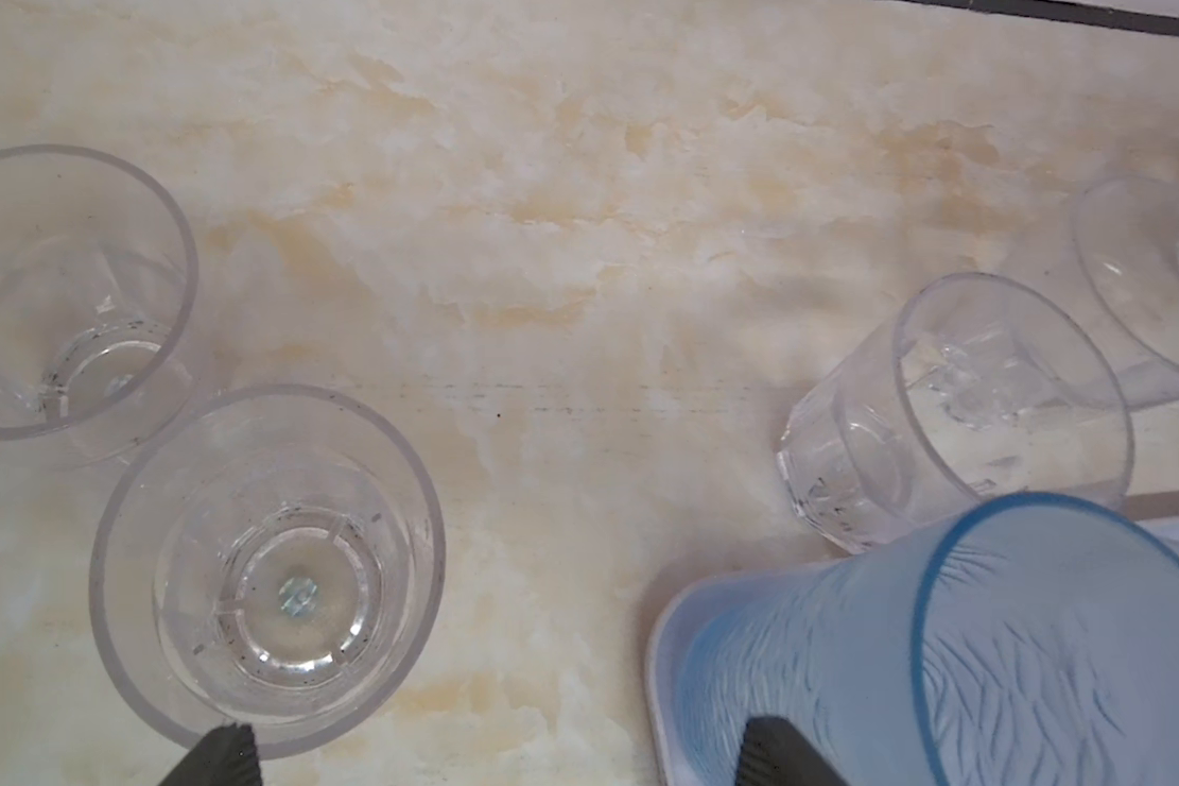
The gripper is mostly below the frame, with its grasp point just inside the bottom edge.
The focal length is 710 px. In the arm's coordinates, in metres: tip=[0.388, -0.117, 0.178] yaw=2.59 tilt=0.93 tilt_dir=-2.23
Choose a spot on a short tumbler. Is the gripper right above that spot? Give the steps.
Short tumbler: at (1023, 680)
Going straight down, the gripper lands at: (415, 750)
Offset right in the image ≈ 0.158 m
Offset up in the image ≈ 0.015 m
Image right, in the arm's axes = (cos(yaw), sin(yaw)) = (cos(2.59), sin(2.59)) = (-0.852, 0.524)
Image up, in the arm's axes = (-sin(yaw), cos(yaw)) = (-0.524, -0.852)
Move = offset right * image right + offset up * image up = 0.158 * (-0.852, 0.524) + 0.015 * (-0.524, -0.852) = (-0.142, 0.070) m
New position = tip + move = (0.388, -0.117) + (-0.142, 0.070) = (0.246, -0.047) m
Distance to move = sqrt((-0.142)^2 + 0.070^2) = 0.158 m
Lined up (within 0.02 m)? 0.158 >= 0.02, so no
